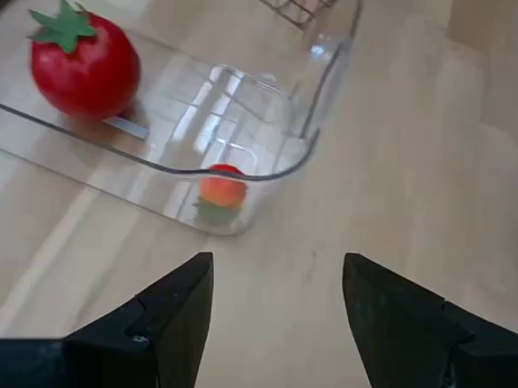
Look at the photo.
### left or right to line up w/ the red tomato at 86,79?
left

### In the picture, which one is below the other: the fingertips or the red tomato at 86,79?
the fingertips

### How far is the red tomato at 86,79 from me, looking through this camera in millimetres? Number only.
223

